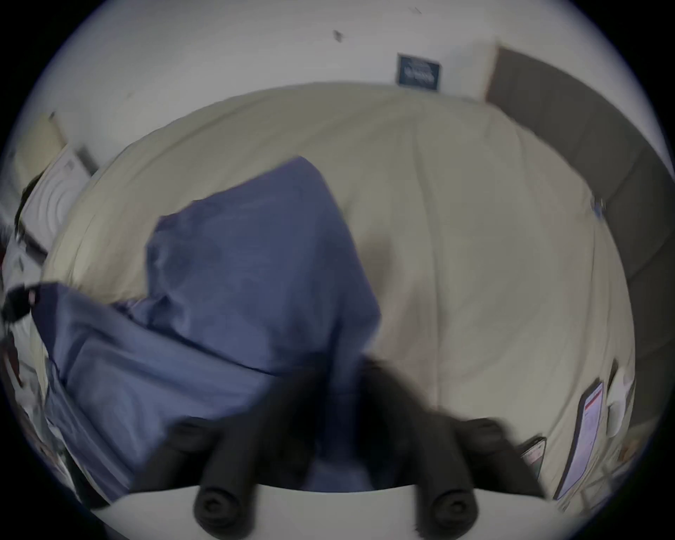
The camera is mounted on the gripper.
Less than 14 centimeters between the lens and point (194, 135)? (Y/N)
N
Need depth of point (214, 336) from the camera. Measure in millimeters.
Maybe 120 millimeters.
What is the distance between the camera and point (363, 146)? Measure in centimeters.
It's about 18.3 centimeters away.
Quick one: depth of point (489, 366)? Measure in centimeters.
I'd say 9.7 centimeters.
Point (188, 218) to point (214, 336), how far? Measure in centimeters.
They're about 11.6 centimeters apart.
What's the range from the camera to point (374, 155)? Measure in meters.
The camera is 0.175 meters from point (374, 155).
